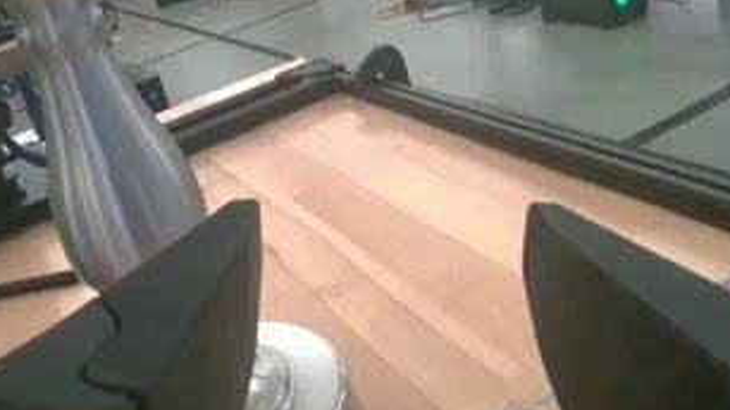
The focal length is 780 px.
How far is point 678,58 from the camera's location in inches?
111.14

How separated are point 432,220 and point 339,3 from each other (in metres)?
4.105

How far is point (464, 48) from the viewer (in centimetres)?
353.5

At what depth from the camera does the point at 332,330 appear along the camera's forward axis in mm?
442

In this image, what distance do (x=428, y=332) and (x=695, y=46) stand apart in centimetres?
283.6

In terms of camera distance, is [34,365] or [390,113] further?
[390,113]

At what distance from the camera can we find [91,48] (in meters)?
0.271

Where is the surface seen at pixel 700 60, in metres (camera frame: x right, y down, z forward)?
(1.197, -0.520, 2.777)

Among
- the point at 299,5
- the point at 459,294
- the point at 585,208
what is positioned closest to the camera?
the point at 459,294

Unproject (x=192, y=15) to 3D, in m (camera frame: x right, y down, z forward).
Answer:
(-1.066, -1.168, 4.641)

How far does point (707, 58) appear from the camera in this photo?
108.58 inches

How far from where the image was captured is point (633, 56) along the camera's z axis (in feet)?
9.691

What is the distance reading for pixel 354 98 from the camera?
79.4 centimetres

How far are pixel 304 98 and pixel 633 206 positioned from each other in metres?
0.413

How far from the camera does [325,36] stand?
388.5cm

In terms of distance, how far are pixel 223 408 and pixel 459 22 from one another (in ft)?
13.031

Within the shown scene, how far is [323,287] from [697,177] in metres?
0.232

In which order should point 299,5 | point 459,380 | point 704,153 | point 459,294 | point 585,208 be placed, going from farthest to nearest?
point 299,5 → point 704,153 → point 585,208 → point 459,294 → point 459,380

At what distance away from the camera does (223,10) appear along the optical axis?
4.607 meters

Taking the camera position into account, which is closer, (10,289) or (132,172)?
(132,172)

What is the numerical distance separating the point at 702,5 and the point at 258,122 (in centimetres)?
303.0

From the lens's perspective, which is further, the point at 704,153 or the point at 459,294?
the point at 704,153

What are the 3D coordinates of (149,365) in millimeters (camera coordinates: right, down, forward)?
(-17, 13, 63)
